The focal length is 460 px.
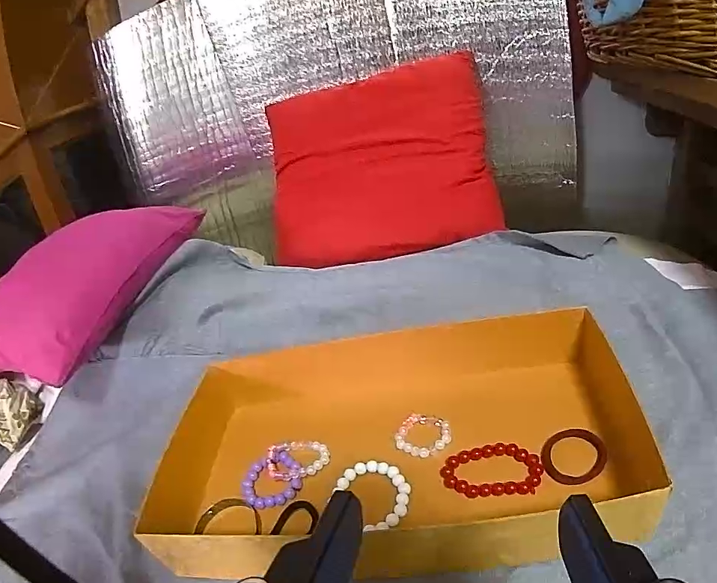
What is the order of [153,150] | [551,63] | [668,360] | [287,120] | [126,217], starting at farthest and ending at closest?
[153,150] > [287,120] > [551,63] > [126,217] > [668,360]

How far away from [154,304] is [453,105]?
0.598m

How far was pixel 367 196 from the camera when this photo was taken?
0.780 m

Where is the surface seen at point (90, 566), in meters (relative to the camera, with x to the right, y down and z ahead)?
(-0.278, 0.239, 0.332)

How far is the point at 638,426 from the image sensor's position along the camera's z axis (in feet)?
0.814

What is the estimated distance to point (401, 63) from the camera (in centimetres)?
83.4

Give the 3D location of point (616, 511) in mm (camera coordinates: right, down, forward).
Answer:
(140, 119, 202)

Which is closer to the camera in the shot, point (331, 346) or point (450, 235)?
point (331, 346)

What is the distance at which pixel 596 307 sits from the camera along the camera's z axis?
445mm

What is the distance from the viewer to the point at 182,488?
0.348 meters

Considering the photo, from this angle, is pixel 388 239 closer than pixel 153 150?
Yes

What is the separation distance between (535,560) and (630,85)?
0.773m

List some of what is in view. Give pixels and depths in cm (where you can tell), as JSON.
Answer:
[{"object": "open orange box", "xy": [373, 370], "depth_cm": 41.8}, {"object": "purple bead bracelet", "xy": [271, 481]}, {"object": "dark red bangle", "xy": [572, 451]}, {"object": "red bead bracelet", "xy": [491, 468]}, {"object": "white pearl bracelet", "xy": [377, 489]}, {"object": "pink-white bracelet", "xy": [422, 434]}]

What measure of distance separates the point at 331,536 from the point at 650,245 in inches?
26.18

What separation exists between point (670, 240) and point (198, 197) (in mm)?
1107

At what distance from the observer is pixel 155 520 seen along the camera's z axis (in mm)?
301

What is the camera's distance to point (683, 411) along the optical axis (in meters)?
0.294

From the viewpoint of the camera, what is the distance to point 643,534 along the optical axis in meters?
0.214
